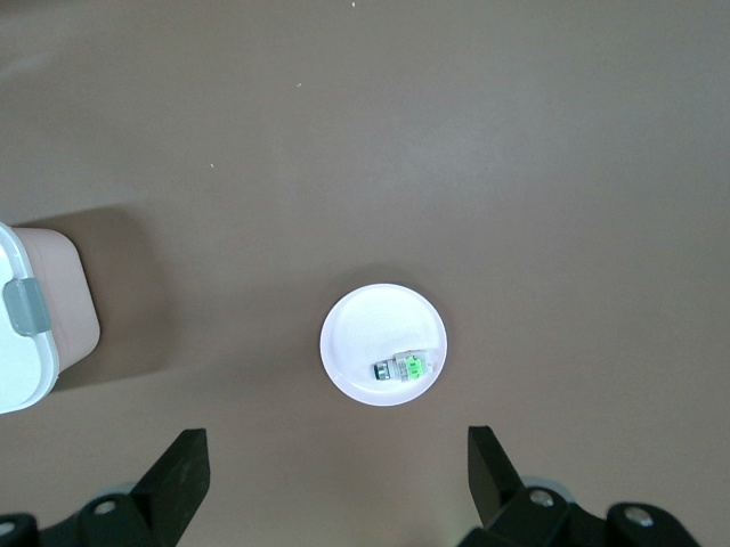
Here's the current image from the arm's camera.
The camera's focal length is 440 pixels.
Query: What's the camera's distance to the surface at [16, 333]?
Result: 19.8 inches
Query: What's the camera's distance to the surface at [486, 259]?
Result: 25.2 inches
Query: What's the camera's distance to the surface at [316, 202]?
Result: 24.8 inches
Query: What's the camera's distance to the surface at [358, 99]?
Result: 24.0 inches
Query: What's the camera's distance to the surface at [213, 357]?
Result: 26.2 inches
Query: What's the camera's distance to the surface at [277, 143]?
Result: 24.4 inches
